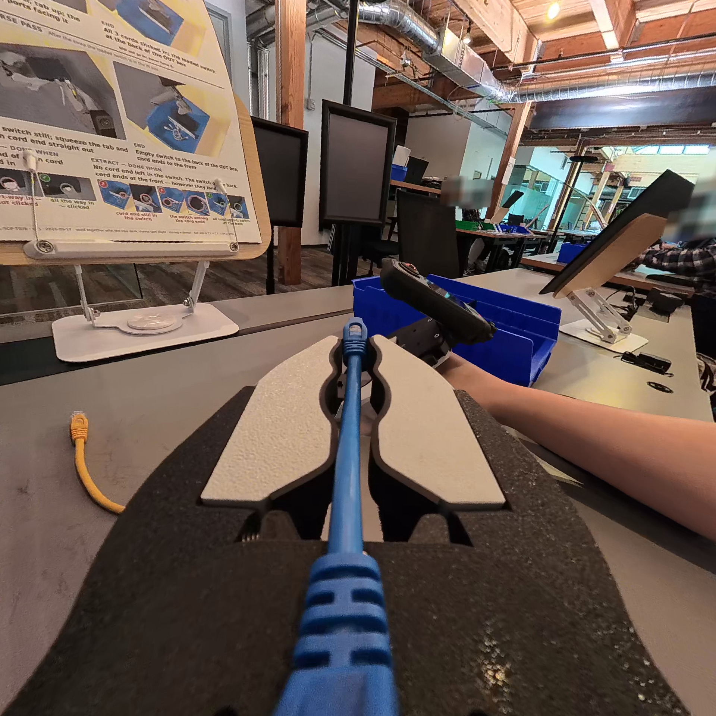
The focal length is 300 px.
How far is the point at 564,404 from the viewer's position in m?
0.297

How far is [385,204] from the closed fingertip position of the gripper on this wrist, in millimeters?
1058

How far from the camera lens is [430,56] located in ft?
12.815

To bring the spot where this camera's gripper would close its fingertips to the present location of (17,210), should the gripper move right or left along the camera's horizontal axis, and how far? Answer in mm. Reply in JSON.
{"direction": "left", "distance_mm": 328}

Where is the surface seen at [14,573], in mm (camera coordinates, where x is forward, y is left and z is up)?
(178, 203, -127)

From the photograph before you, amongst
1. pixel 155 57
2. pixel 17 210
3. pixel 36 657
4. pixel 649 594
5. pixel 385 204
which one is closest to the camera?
pixel 36 657

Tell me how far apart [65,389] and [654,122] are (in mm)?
6877

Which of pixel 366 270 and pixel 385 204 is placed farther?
pixel 366 270

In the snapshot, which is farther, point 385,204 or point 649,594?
point 385,204

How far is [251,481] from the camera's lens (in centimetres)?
6.7

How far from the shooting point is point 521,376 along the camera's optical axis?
1.216 ft

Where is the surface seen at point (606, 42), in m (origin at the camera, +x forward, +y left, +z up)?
(3.935, -3.251, 4.135)

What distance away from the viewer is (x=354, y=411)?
3.54 inches

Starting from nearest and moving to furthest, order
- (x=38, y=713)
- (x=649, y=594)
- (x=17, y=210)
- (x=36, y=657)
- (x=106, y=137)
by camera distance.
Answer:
(x=38, y=713)
(x=36, y=657)
(x=649, y=594)
(x=17, y=210)
(x=106, y=137)

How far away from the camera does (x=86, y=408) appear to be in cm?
30.4

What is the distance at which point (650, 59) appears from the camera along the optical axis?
389.3 cm

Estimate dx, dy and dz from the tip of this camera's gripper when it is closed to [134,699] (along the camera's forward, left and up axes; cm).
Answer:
(-10.7, 2.6, -5.0)

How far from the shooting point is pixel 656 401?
474 mm

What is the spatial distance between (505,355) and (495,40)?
19.588 ft

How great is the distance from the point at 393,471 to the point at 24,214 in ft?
1.426

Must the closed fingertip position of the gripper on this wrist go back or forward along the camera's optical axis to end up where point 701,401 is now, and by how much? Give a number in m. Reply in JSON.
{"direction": "forward", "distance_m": 0.345}

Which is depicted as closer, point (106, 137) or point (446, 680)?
point (446, 680)

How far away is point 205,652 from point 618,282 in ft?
6.606

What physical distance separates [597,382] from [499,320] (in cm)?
18.7

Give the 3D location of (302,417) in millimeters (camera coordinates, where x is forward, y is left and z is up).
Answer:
(84, 15, -17)

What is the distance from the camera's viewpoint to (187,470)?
69 millimetres

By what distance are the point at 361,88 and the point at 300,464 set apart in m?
6.651
